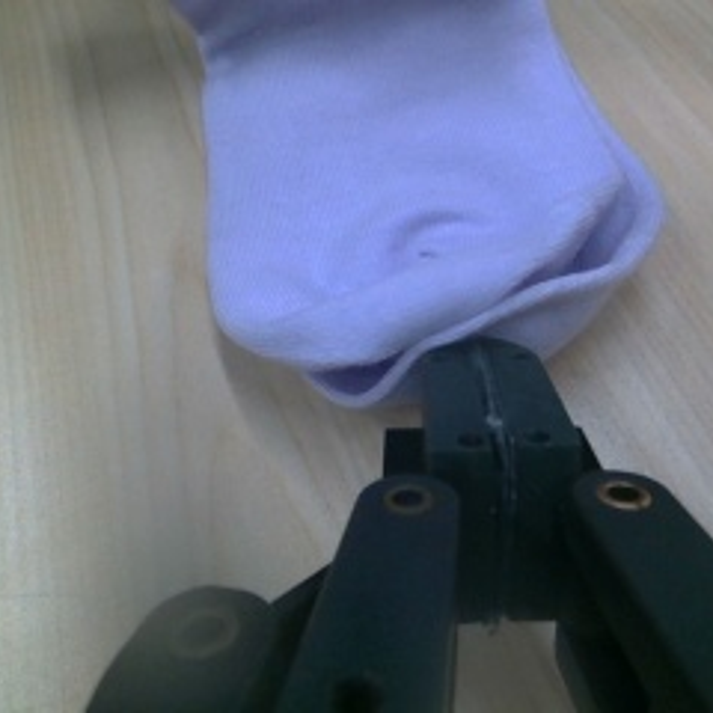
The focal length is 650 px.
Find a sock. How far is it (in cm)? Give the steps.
Location: (438, 206)
Edge pixels: (210, 210), (638, 160)
Apparent size = sqrt((638 - 210)^2 + (210 - 160)^2) = 431 px
Real size: about 8.2 cm
Distance from the camera = focal length * real size / apparent size = 650 * 8.2 / 431 = 12.4 cm
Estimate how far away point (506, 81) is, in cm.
14.1
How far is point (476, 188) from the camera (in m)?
0.12
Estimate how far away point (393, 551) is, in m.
0.06
